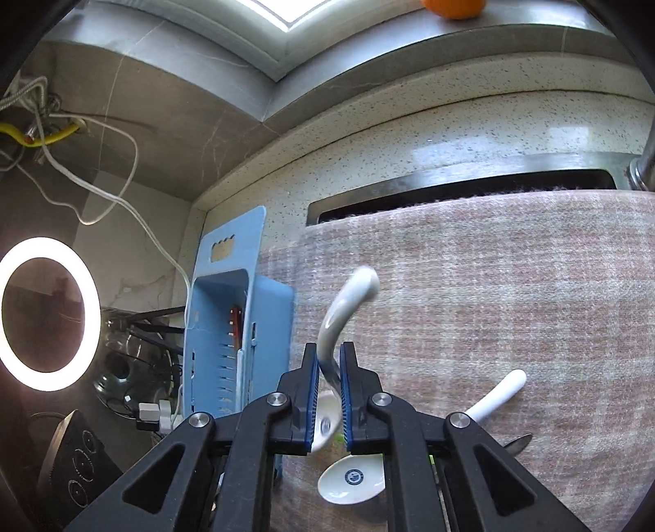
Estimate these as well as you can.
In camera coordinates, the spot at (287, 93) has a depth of 27.5 cm.
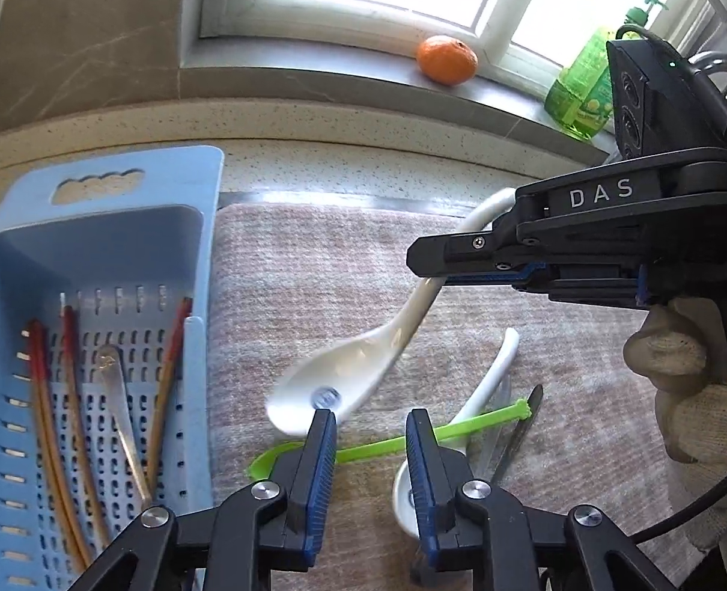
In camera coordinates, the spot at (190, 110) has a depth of 32.6 cm.
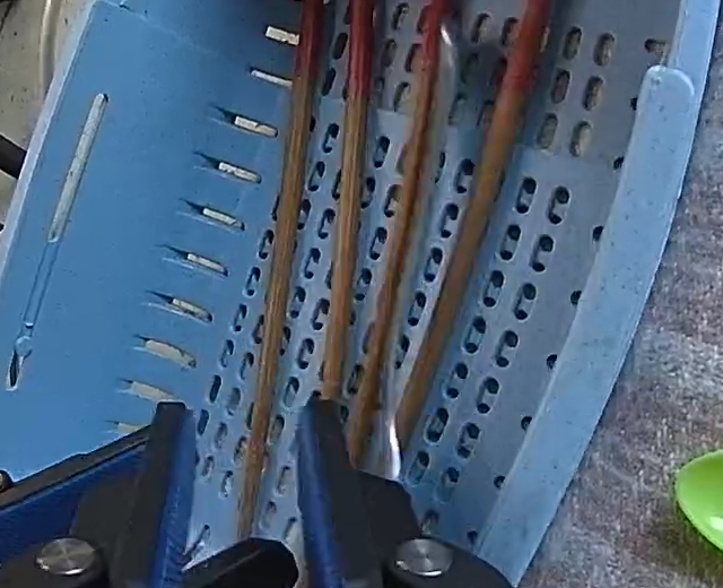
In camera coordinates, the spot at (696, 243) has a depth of 14.6 cm.
